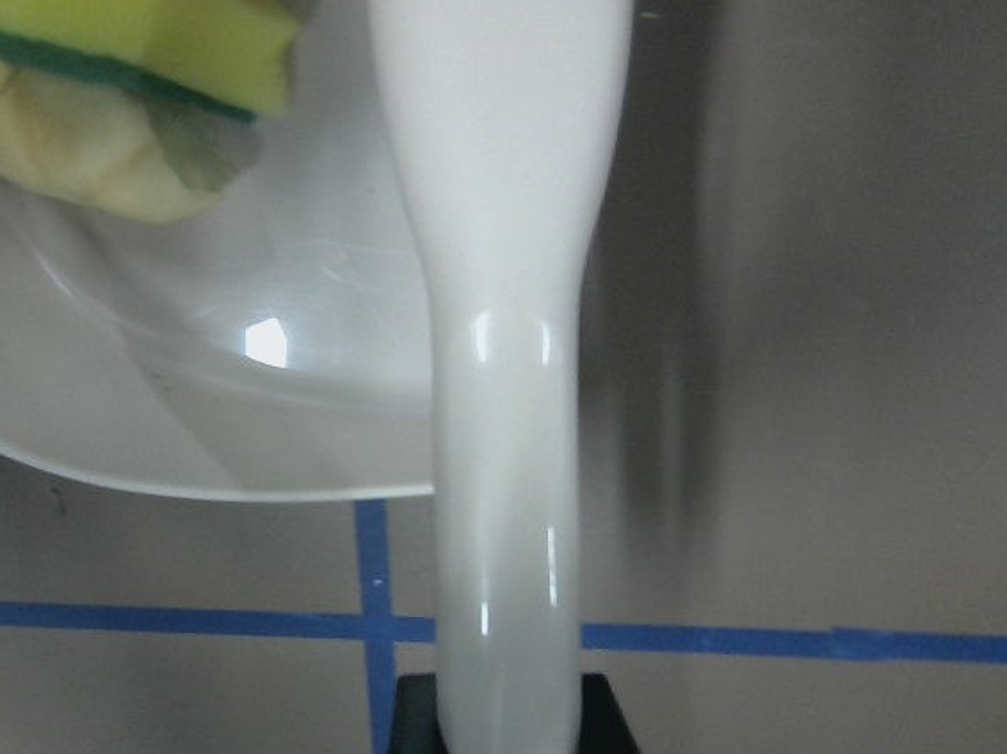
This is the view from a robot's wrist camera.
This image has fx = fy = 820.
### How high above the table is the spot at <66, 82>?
1.8 inches.

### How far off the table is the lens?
8.6 inches.

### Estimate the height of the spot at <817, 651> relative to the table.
0.0 inches.

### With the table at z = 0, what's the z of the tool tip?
3.7 inches.

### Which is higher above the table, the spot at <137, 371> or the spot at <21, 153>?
The spot at <21, 153>.

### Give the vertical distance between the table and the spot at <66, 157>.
1.7 inches.

